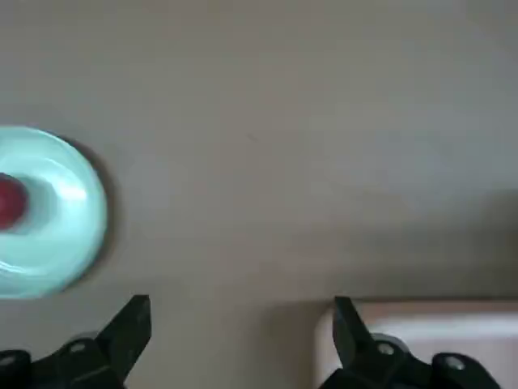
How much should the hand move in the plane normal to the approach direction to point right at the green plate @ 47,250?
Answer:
25.2 centimetres left, 3.9 centimetres down
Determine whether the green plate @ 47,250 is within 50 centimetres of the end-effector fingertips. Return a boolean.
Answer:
true
